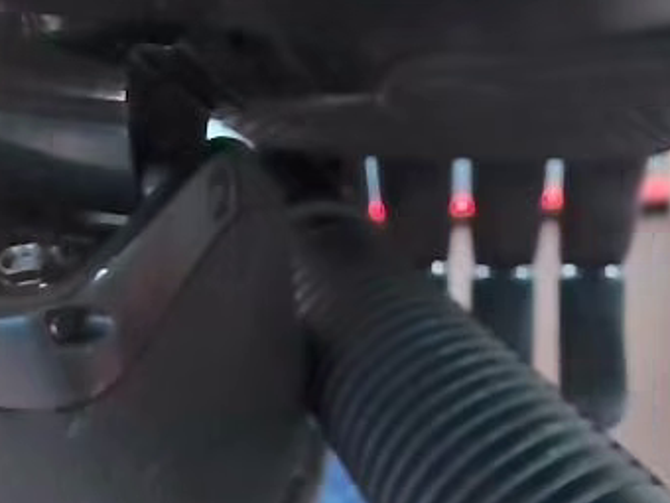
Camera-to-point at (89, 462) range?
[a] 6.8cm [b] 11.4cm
a
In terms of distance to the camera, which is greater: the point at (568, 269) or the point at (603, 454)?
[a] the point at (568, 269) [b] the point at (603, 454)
a
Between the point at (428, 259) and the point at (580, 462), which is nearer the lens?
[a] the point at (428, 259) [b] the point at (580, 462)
b
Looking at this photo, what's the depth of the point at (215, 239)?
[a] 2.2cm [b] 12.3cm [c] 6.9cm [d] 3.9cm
c
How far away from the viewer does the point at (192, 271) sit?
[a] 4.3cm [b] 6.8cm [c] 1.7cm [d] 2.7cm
b
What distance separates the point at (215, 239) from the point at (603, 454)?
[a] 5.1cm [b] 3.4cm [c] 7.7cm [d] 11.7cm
a
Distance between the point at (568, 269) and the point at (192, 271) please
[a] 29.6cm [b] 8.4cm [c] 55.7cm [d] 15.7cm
b
